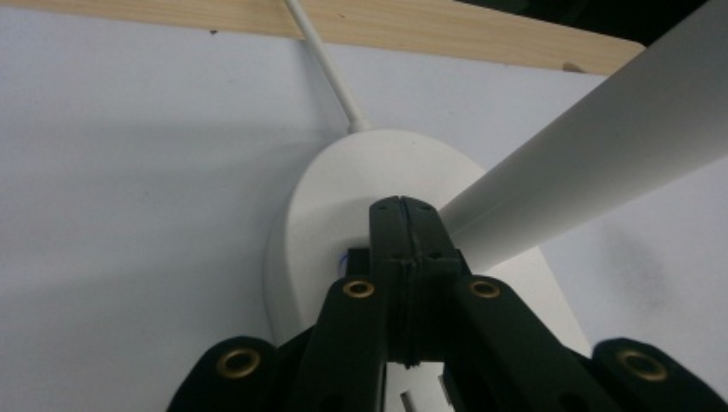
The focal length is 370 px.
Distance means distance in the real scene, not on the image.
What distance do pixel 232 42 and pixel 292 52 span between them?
2.7 centimetres

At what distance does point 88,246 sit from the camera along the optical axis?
107 mm

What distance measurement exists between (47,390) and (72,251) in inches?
1.40

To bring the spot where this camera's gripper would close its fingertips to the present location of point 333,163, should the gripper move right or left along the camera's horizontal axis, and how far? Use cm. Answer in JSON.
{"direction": "left", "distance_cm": 1.9}

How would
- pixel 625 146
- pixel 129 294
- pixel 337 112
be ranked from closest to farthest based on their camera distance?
pixel 625 146 → pixel 129 294 → pixel 337 112

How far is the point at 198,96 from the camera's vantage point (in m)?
0.144

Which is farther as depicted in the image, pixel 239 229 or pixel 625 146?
pixel 239 229

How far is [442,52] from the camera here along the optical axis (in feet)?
0.913

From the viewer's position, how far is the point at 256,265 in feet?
0.408

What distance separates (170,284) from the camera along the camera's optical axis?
0.111 meters

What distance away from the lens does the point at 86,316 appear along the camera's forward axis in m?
0.099

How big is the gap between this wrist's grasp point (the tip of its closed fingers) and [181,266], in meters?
0.067

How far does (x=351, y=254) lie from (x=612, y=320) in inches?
6.57

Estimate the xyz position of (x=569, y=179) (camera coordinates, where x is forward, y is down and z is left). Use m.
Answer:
(0.072, -0.005, -0.040)

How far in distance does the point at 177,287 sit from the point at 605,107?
116 mm

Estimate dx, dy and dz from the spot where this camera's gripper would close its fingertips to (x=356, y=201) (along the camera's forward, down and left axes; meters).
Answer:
(0.002, -0.009, 0.012)

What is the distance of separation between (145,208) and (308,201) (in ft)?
0.177

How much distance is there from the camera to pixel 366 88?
19.0 centimetres

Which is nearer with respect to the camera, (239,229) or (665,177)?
(665,177)

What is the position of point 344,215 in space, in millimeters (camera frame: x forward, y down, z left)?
(112, 3, 6)

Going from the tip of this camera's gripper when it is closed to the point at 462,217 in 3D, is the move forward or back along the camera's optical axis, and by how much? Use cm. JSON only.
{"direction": "back", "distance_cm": 3.1}

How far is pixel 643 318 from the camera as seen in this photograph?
0.663 feet

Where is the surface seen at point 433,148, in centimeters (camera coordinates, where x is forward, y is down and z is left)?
(14.1, -2.2, -2.6)

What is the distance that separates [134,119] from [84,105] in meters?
0.015

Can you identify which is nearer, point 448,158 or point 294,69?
point 448,158

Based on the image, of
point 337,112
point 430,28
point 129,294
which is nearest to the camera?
point 129,294

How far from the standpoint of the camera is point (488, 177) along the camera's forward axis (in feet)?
0.255
